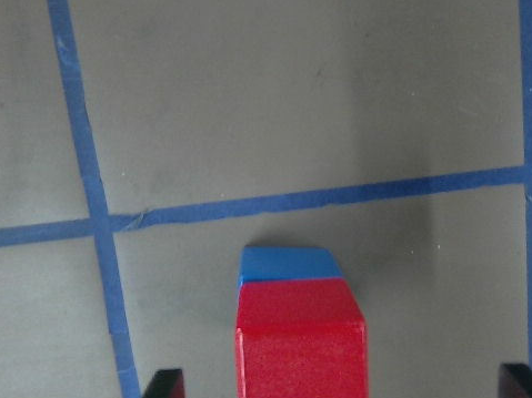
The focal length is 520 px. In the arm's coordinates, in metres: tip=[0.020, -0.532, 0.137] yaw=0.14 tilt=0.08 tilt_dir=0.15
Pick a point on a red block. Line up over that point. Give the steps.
Red block: at (301, 330)
Going straight down, the gripper lands at: (324, 336)
Error right in the picture ≈ -0.009 m
Error up in the picture ≈ 0.002 m
Picture right, in the arm's axes = (cos(yaw), sin(yaw)) = (cos(0.14), sin(0.14)) = (0.990, 0.140)
Picture up, in the arm's axes = (-sin(yaw), cos(yaw)) = (-0.140, 0.990)
Move = error right × picture right + error up × picture up = -0.009 × (0.990, 0.140) + 0.002 × (-0.140, 0.990) = (-0.009, 0.001) m
Target = tip + move = (0.020, -0.532) + (-0.009, 0.001) = (0.011, -0.531) m
Length of the move = √((-0.009)² + 0.001²) = 0.009 m
Lined up before moving (within 0.02 m)? 0.009 < 0.02, so yes
